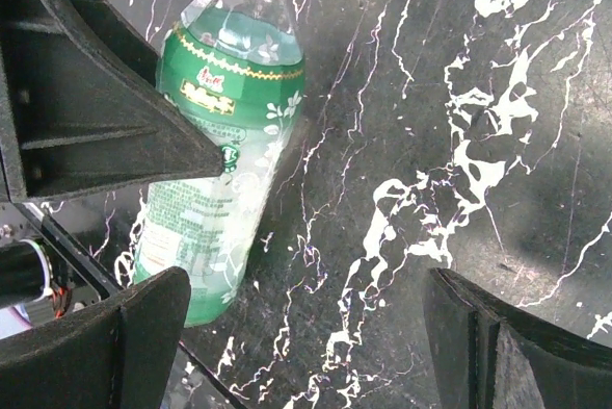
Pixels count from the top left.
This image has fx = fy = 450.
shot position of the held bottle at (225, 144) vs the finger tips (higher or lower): higher
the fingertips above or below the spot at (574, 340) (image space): above
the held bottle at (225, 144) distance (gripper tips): 0.080 m
